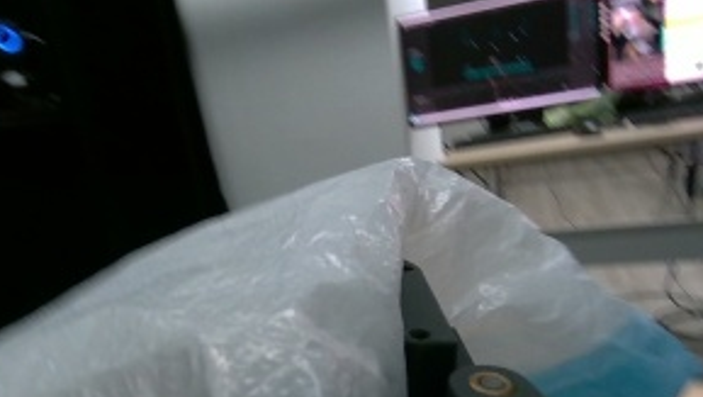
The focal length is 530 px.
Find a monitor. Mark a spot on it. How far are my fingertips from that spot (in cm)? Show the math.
Where the fingertips would meet: at (364, 297), depth ~ 11.2 cm
Monitor: at (499, 52), depth ~ 167.1 cm
Ahead = object depth - fingertip depth = 167.1 - 11.2 = 155.9 cm
Right of the fingertips ~ 55.5 cm
Down from the fingertips ~ -68.6 cm
Distance = sqrt(ahead**2 + right**2 + down**2) = sqrt(155.9**2 + 55.5**2 + (-68.6)**2) = 179.1 cm
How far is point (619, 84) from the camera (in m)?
1.621
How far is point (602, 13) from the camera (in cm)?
158.2
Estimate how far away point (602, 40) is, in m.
1.603
